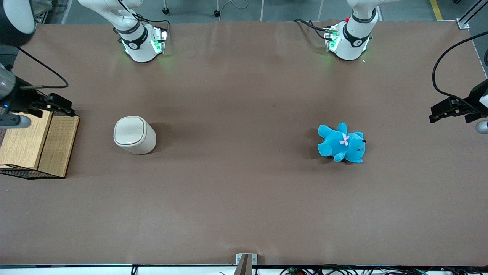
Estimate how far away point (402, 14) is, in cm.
242.6
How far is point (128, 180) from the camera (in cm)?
108.3
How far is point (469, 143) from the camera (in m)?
1.110
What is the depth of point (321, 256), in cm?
96.1
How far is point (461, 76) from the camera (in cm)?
123.8
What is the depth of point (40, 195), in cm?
106.3
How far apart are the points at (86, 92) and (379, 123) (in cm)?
140.0
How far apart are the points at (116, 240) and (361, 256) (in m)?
0.955
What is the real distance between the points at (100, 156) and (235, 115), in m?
0.633
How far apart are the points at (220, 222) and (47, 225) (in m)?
0.705
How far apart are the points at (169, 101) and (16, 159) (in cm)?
61.3
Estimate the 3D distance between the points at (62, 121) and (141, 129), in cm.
46.0
